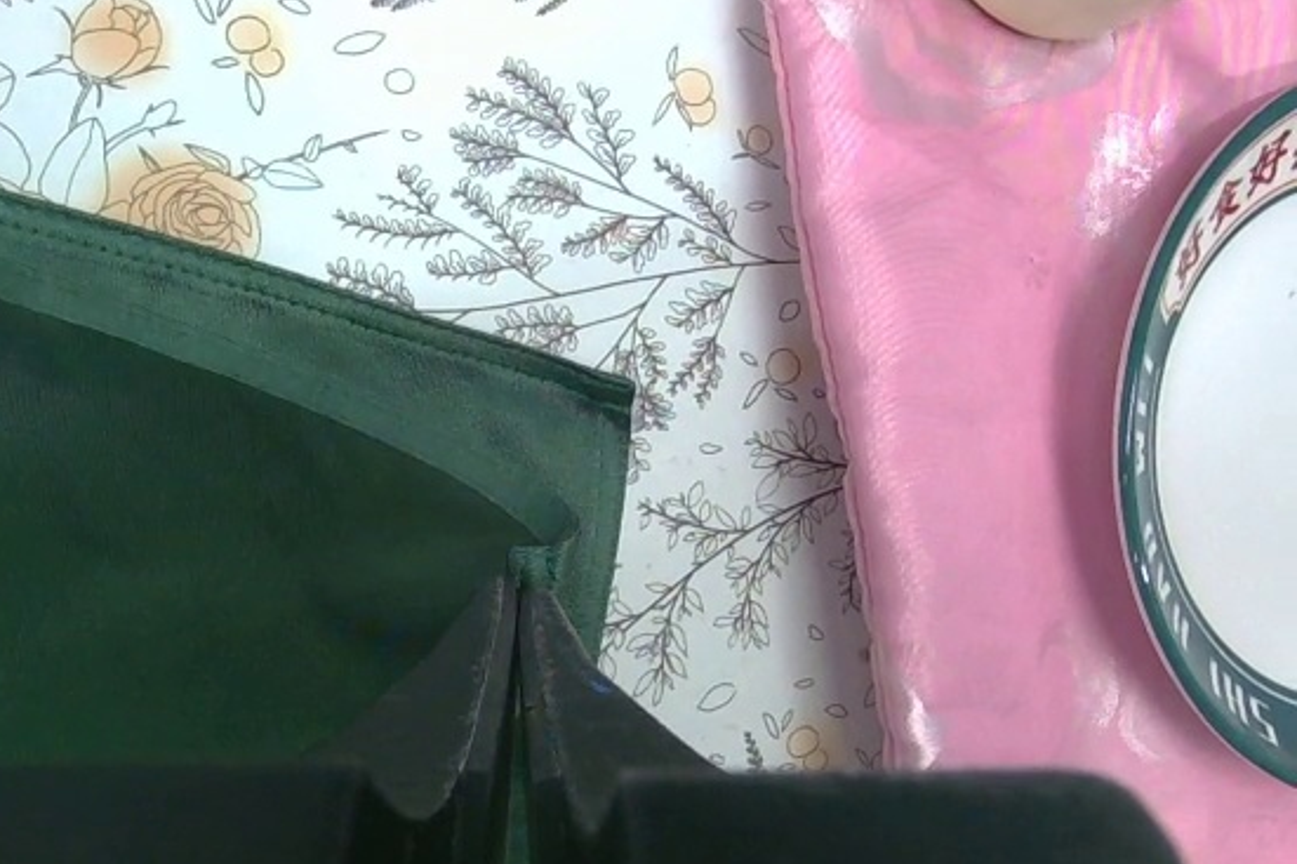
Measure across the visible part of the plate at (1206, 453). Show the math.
Real span ≈ 13.8 cm
Opposite edges: (1206, 165), (1206, 719)
Span in pixels = 719 − 165 = 554 px
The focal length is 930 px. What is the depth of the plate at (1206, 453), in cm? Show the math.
Distance from the camera = focal length × real span ÷ span in pixels = 930 × 13.8 ÷ 554 = 23.2 cm
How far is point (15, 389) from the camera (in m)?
0.18
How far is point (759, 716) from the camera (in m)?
0.23
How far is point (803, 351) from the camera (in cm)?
22.6
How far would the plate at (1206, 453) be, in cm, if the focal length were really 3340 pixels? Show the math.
Distance from the camera = focal length × real span ÷ span in pixels = 3340 × 13.8 ÷ 554 = 83.2 cm
